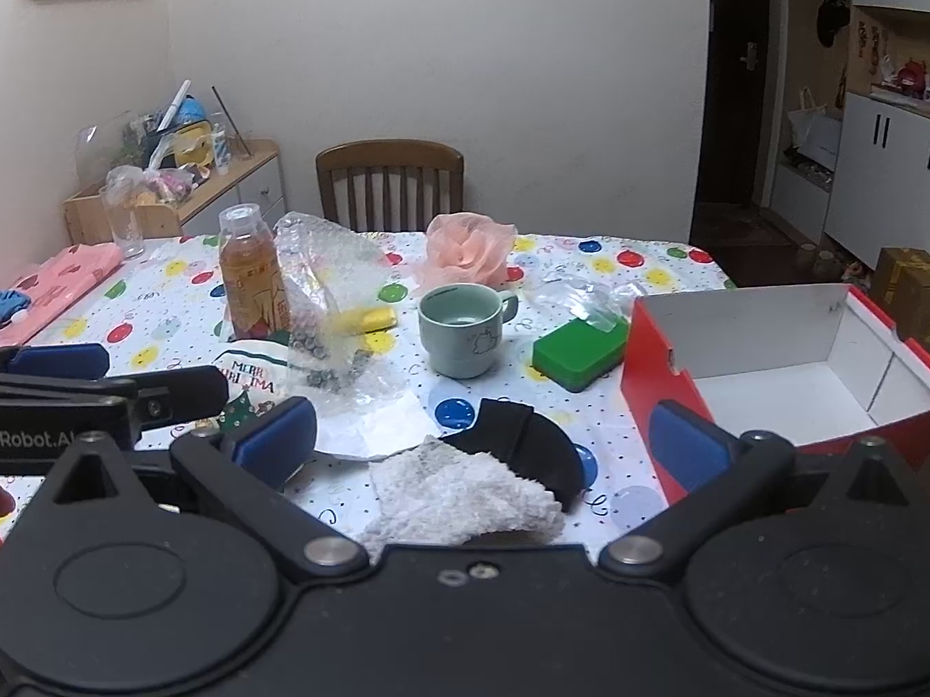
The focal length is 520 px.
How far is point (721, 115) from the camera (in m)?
2.877
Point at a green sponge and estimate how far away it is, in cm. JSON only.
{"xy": [575, 355], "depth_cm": 51.9}
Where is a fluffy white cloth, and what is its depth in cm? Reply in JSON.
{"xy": [440, 493], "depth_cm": 34.5}
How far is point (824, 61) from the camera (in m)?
2.482
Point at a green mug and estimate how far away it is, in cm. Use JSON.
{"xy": [448, 327], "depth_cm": 49.0}
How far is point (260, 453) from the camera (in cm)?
9.8
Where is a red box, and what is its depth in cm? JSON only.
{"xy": [809, 365], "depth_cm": 51.9}
